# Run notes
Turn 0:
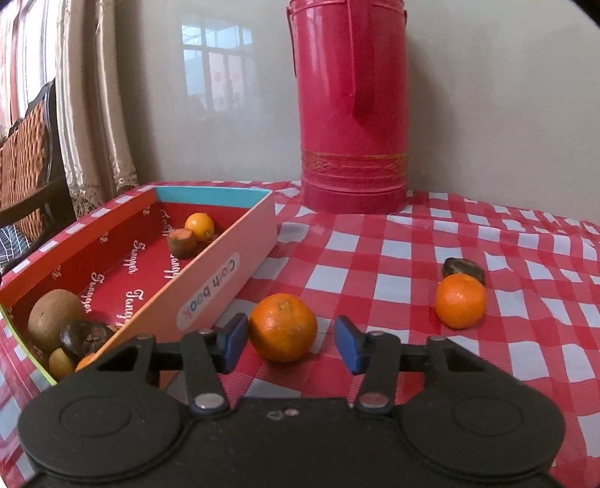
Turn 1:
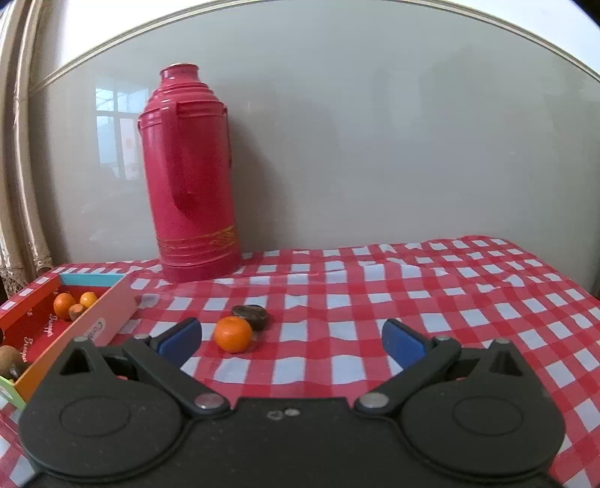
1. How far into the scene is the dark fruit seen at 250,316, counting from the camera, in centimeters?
30.2
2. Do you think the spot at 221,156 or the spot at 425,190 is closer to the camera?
spot at 221,156
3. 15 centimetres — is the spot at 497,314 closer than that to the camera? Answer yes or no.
no
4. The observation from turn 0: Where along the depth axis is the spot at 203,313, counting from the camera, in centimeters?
17.7
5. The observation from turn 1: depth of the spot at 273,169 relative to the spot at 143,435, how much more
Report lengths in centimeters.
47.8
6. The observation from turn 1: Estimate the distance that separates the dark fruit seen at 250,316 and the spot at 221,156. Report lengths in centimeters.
26.0
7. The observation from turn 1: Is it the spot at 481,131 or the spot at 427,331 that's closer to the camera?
spot at 427,331
